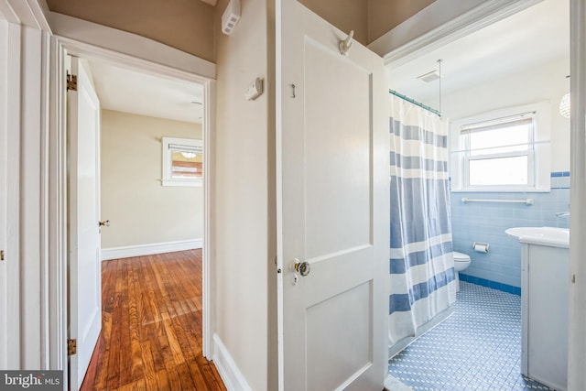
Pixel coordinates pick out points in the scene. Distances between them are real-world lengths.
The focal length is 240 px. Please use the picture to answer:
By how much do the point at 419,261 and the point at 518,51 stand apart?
2232 millimetres

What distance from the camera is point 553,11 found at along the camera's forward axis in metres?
1.73

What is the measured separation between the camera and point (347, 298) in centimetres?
117

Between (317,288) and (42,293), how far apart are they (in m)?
1.33

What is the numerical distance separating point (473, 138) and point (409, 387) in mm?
3043

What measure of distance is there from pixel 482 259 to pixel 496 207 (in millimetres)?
662

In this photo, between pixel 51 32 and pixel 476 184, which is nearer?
pixel 51 32

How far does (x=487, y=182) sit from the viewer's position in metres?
2.99

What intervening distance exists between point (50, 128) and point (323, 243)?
4.80 feet

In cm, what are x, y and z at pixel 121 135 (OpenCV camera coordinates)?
(-294, -104, 403)

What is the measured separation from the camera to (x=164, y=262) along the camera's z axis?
3.89 metres

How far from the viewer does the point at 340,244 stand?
112 centimetres

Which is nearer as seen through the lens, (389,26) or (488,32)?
(389,26)

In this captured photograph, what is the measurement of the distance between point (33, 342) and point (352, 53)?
2.10 m

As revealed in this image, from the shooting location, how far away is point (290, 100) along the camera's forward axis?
91cm

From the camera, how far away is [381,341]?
4.47 feet

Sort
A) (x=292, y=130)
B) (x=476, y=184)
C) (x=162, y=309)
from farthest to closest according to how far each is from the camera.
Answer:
(x=476, y=184), (x=162, y=309), (x=292, y=130)

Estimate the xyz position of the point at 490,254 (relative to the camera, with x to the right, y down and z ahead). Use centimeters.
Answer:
(239, 71, 285)

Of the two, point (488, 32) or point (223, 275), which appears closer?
point (223, 275)

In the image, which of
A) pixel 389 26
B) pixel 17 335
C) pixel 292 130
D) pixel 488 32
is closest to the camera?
pixel 292 130

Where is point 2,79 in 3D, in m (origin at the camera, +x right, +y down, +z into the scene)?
(-1.34, -0.54, 1.08)

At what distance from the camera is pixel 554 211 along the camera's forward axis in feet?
7.93

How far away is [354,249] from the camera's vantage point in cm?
119
